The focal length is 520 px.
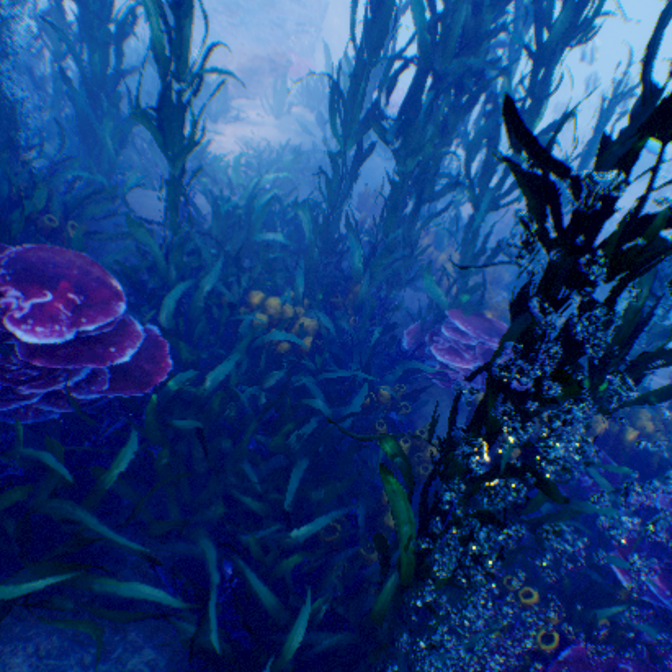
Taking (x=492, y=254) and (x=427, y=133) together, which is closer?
(x=427, y=133)

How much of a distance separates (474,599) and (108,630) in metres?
2.57

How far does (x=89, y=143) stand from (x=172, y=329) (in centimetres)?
318

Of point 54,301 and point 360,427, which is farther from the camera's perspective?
point 360,427

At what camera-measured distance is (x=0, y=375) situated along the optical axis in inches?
148

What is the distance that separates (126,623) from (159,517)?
0.83 metres

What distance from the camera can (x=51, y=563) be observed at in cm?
283

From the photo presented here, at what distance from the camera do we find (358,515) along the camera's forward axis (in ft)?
13.9

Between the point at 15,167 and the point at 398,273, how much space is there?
4.52 metres

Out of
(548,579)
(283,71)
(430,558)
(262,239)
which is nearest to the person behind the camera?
(430,558)

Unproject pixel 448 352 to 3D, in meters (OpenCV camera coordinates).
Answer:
(1.37, 0.22, 6.24)

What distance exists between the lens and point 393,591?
2.72 meters

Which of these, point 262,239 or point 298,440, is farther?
point 262,239

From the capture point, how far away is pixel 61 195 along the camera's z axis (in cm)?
640

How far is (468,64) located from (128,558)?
5386 millimetres

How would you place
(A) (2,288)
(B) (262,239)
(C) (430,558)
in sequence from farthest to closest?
(B) (262,239) > (A) (2,288) > (C) (430,558)

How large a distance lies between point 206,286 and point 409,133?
2.71 meters

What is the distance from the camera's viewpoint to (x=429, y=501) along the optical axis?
4.43 meters

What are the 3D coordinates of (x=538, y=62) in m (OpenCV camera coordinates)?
(1.98, -2.61, 5.23)

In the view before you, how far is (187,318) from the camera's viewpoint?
19.6 ft

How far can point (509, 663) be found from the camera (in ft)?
11.3

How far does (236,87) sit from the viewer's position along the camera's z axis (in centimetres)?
1279

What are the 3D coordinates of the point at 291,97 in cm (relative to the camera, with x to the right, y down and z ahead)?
(-111, -618, 1446)
